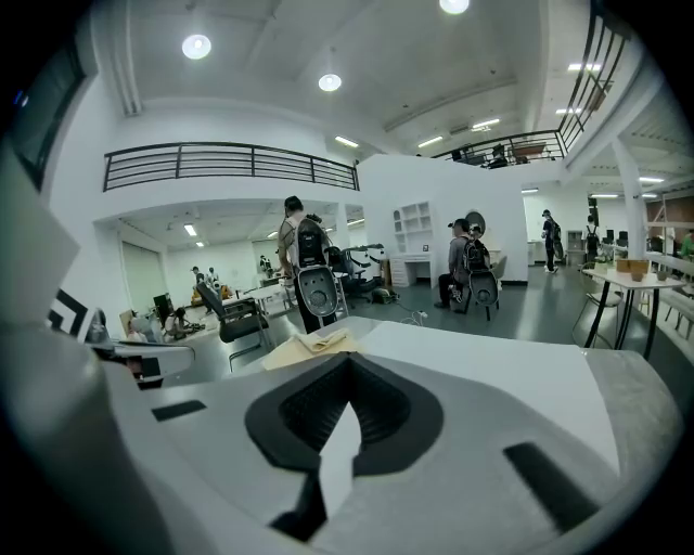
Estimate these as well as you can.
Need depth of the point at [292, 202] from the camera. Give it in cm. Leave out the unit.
157
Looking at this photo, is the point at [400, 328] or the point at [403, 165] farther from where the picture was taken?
point at [403, 165]
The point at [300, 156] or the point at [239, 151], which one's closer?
point at [239, 151]
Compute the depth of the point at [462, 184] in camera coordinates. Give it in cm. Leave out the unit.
275
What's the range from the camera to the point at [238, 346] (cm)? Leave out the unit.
207
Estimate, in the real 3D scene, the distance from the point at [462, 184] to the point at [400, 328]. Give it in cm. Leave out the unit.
364
